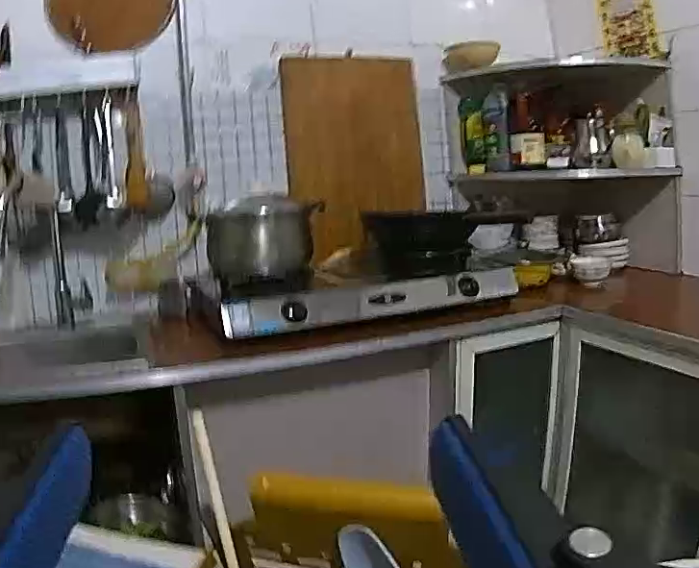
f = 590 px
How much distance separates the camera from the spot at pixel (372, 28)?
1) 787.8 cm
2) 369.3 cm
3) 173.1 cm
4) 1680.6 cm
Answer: 3) 173.1 cm
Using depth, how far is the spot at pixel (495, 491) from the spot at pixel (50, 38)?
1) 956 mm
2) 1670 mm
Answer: 2) 1670 mm
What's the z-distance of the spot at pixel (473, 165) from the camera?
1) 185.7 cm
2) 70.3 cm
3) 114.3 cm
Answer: 1) 185.7 cm
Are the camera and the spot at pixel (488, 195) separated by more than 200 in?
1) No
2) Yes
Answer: 1) No
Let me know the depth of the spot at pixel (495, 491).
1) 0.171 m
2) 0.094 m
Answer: 2) 0.094 m
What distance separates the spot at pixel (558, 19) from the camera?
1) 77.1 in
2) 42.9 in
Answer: 1) 77.1 in
